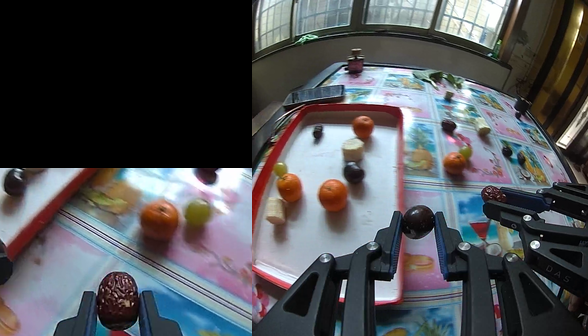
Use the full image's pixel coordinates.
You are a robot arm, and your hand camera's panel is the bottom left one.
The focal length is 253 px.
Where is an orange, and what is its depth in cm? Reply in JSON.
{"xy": [158, 219], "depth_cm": 19.3}
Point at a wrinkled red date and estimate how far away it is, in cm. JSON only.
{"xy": [117, 306], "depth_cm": 11.1}
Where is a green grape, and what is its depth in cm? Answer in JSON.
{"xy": [198, 211], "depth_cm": 20.3}
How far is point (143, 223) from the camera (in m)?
0.20
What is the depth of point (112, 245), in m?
0.21
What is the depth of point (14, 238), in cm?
18.1
